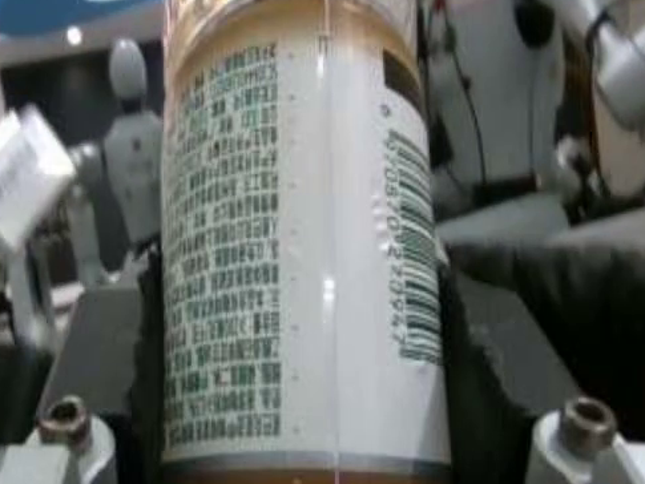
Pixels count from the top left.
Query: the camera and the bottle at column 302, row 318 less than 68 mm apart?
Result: No.
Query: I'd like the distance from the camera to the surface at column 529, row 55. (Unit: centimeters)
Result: 137.9 cm.
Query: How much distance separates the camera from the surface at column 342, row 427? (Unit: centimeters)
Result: 10.3 cm.
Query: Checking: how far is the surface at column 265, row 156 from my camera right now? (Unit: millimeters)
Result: 115 mm.
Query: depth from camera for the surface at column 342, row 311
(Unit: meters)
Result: 0.109 m.
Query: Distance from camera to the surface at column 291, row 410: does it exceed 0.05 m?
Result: Yes.
